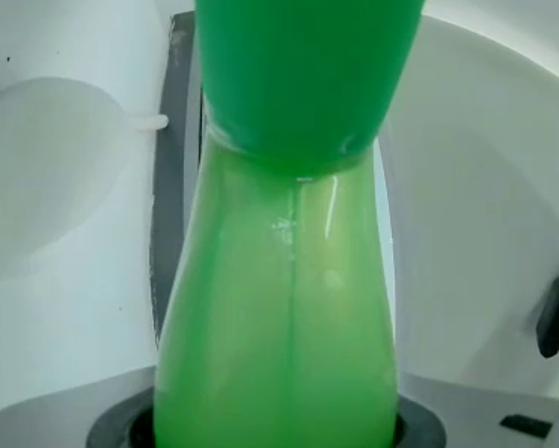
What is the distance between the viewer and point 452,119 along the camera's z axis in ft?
0.899

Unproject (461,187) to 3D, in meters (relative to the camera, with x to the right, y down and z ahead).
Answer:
(0.231, -0.051, 0.250)

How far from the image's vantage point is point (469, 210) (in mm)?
243

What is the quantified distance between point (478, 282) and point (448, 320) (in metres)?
0.064

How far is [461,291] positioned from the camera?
0.722ft

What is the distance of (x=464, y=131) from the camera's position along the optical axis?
271 millimetres

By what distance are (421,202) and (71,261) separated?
41.7cm

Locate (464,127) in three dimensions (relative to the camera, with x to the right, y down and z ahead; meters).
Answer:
(0.266, -0.145, 0.273)

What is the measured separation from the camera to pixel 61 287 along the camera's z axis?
7.61 inches

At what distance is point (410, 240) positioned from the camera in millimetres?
233

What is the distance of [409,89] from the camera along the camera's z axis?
0.280 meters

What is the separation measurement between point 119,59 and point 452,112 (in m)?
0.516

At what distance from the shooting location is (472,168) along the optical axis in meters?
0.258

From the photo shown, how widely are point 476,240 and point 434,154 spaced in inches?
4.66

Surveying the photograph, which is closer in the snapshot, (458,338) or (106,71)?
(458,338)

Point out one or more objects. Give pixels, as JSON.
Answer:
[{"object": "white round disc", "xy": [33, 174]}, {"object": "bottle", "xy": [282, 303]}, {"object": "dark strip", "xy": [178, 153]}]
